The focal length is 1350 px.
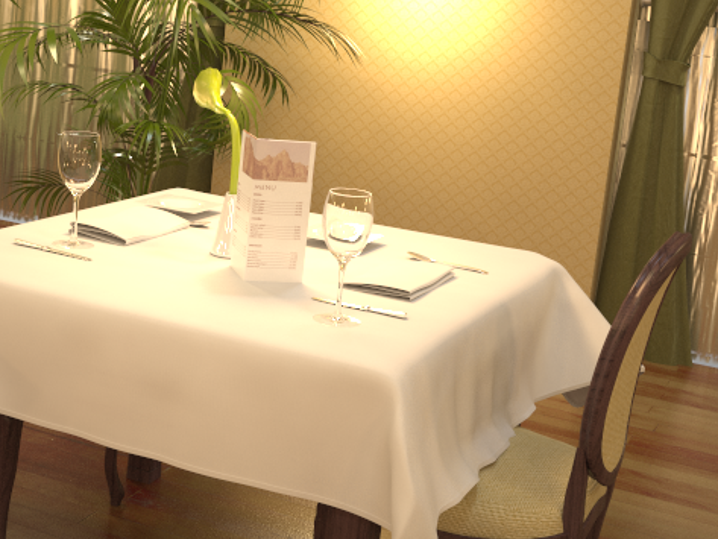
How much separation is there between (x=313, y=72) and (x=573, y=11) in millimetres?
1080

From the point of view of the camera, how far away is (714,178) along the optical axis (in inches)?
202

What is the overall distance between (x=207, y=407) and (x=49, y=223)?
816 millimetres

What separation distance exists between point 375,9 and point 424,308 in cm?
303

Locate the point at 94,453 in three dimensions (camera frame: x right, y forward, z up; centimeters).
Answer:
(-72, 364, -50)

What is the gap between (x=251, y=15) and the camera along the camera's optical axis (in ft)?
16.8

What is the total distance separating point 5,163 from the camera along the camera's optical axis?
633 centimetres

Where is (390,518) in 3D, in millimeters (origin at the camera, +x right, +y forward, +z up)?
(46, 2079, -376)

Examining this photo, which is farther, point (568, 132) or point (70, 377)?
point (568, 132)

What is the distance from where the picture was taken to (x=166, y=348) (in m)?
2.24

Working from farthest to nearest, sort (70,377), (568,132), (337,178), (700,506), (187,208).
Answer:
(337,178)
(568,132)
(700,506)
(187,208)
(70,377)

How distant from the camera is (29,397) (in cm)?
237

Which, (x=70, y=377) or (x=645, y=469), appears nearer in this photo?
(x=70, y=377)

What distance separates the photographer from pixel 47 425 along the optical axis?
2364mm

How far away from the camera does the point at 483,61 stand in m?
5.20

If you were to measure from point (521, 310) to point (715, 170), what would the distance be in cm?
261

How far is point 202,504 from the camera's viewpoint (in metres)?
3.40

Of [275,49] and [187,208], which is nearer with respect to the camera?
[187,208]

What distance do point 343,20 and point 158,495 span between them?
8.40 feet

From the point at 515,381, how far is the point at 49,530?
1.17 meters

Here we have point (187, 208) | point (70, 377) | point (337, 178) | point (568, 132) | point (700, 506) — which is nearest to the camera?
point (70, 377)

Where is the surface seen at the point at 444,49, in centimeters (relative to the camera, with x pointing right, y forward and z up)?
(33, 525, 86)

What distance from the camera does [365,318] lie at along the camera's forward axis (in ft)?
7.86
